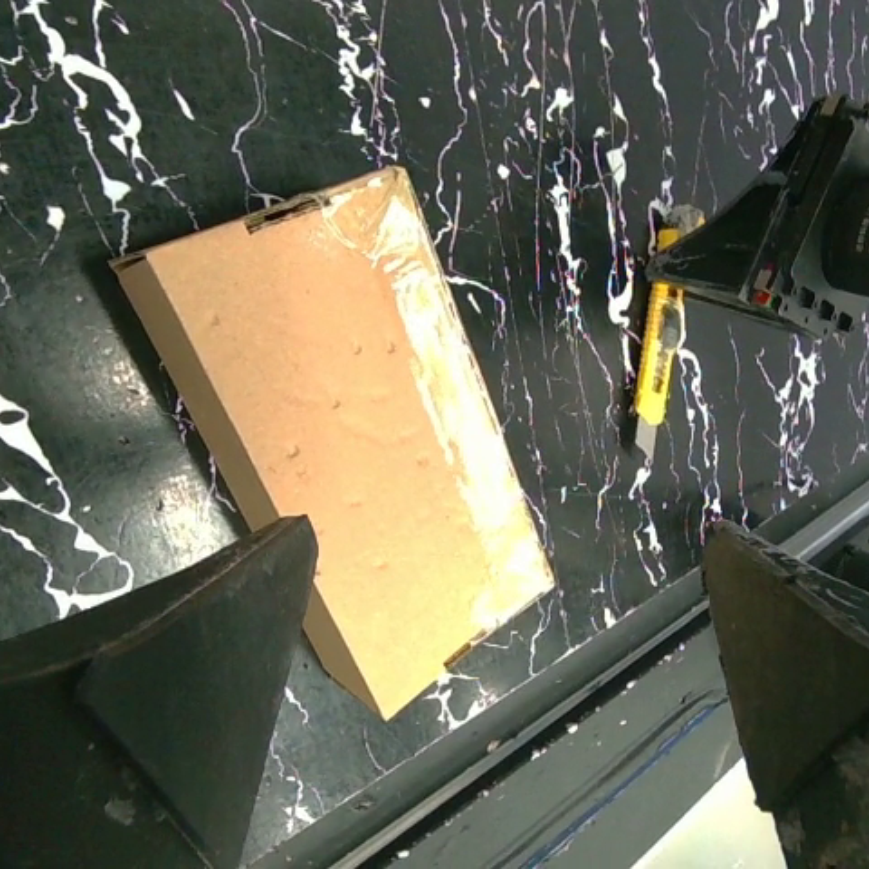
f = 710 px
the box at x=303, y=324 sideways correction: 0.067 m left
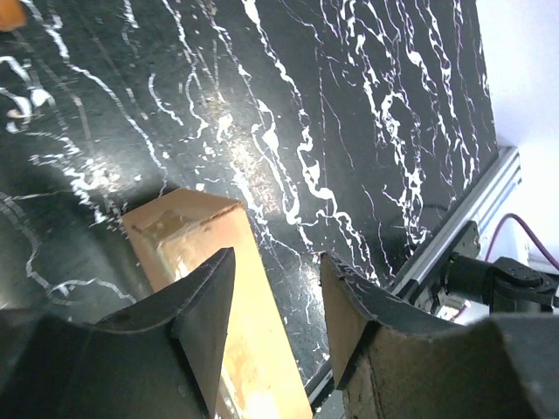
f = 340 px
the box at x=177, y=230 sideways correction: 0.052 m left
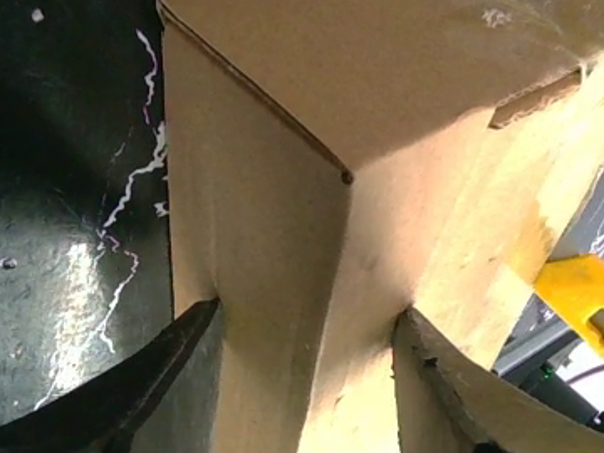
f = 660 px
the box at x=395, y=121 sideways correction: 0.014 m right
